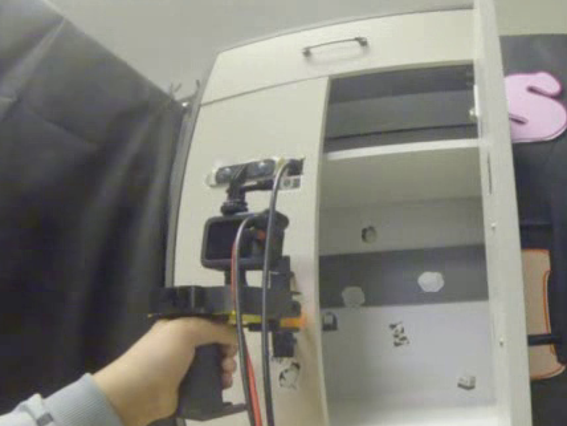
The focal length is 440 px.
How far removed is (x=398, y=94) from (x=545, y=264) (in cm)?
50.8

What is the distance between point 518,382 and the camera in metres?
0.218

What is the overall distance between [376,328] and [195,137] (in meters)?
0.544

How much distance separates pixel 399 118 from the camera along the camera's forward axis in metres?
0.801

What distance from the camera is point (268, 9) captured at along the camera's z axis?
227.8 centimetres

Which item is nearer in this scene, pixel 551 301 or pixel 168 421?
pixel 551 301

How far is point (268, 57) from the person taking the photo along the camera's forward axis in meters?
0.758

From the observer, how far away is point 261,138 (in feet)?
2.288

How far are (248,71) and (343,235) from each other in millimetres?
421

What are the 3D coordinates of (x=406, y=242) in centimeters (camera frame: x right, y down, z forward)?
(24.5, 6.6, 82.1)

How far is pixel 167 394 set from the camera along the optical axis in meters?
0.306

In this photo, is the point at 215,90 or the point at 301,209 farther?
the point at 215,90

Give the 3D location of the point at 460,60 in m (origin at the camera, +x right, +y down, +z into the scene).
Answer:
(0.248, -0.286, 0.603)

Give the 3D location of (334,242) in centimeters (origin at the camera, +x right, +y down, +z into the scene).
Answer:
(10.6, 6.8, 87.1)

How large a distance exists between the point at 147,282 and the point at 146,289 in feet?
0.083

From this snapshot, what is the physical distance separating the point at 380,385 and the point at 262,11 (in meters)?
2.331

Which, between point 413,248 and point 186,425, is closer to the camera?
point 186,425

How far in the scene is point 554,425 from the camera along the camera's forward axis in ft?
2.164

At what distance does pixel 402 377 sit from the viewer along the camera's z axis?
2.473 feet

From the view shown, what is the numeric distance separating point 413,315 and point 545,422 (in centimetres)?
41.1

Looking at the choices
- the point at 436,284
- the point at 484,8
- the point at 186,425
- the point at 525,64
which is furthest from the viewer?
the point at 525,64

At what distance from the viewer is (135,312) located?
1.006 m

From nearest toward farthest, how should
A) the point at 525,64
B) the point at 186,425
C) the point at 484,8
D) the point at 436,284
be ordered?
the point at 484,8 < the point at 186,425 < the point at 436,284 < the point at 525,64
